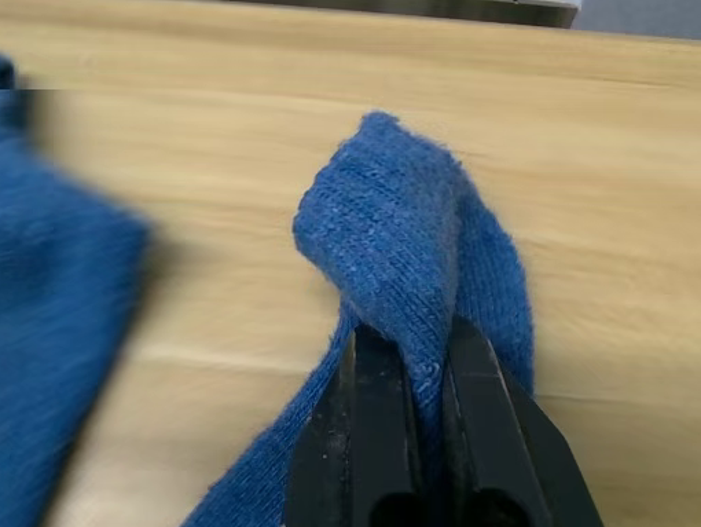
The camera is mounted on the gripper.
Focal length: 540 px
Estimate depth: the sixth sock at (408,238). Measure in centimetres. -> 8.8 cm.
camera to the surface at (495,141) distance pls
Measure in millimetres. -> 128 mm.
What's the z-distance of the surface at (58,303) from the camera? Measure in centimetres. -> 10.4 cm.
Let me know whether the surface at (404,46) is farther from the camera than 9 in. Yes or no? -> No.
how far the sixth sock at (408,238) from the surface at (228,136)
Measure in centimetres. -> 6.3 cm.
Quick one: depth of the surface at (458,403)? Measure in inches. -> 2.7 in.
